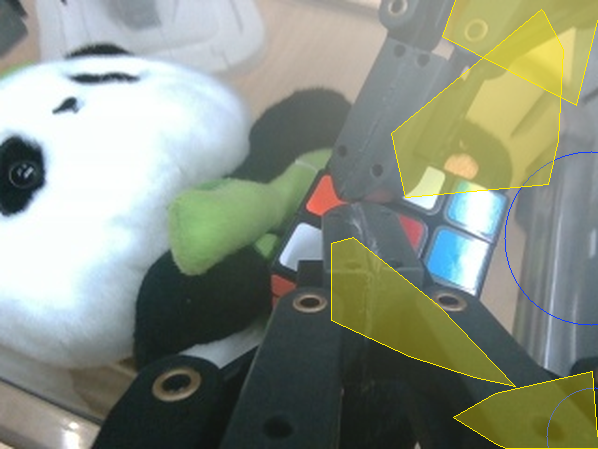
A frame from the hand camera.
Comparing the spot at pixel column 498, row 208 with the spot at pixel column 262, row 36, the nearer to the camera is the spot at pixel column 498, row 208.
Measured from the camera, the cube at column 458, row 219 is 110 mm away.
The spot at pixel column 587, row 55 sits 1197 mm from the camera.
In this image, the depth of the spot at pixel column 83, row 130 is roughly 135 mm.
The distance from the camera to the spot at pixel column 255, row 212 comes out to 115 mm.
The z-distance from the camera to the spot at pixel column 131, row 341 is 141 mm.
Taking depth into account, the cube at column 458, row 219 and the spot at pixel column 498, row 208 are 16 mm apart.
